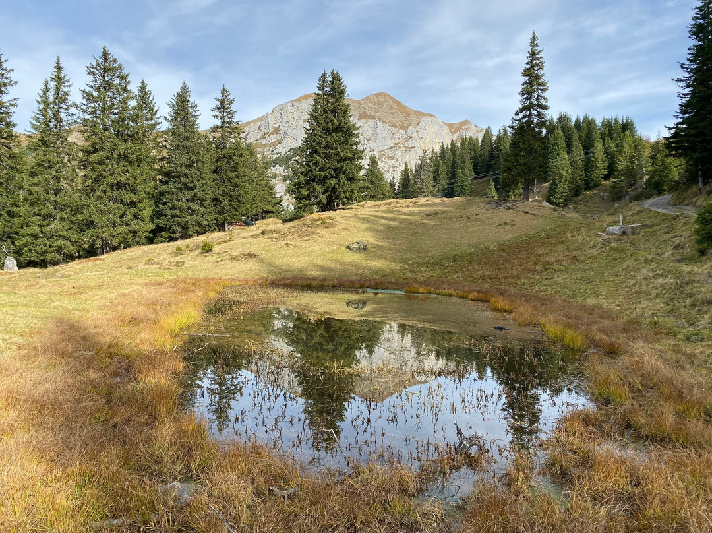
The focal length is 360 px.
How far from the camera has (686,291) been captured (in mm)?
15227

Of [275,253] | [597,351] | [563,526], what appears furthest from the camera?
[275,253]

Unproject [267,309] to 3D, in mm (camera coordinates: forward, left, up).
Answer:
(19734, 4883, -2359)

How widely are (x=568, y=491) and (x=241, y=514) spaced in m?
4.07

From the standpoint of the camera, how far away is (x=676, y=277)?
17.3 metres

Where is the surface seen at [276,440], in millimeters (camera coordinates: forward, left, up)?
(6191, 1383, -3024)

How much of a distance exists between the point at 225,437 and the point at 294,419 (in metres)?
1.38

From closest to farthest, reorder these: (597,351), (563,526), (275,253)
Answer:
(563,526) < (597,351) < (275,253)

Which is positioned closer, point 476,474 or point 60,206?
point 476,474

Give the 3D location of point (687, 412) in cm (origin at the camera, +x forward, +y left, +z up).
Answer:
(659, -615, -270)

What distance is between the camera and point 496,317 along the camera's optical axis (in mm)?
18094

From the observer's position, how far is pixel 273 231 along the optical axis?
50938 millimetres

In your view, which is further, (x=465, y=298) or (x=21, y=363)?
(x=465, y=298)

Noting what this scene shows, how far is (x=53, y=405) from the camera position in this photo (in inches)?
235

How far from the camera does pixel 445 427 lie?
23.1 ft

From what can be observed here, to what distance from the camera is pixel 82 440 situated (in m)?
5.04

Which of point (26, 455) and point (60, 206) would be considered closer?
point (26, 455)

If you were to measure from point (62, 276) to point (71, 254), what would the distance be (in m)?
17.0

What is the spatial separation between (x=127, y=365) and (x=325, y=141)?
5139 centimetres

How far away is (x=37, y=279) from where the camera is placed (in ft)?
101

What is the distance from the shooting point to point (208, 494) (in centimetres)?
436

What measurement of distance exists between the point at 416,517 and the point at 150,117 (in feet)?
221

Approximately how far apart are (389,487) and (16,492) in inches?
164
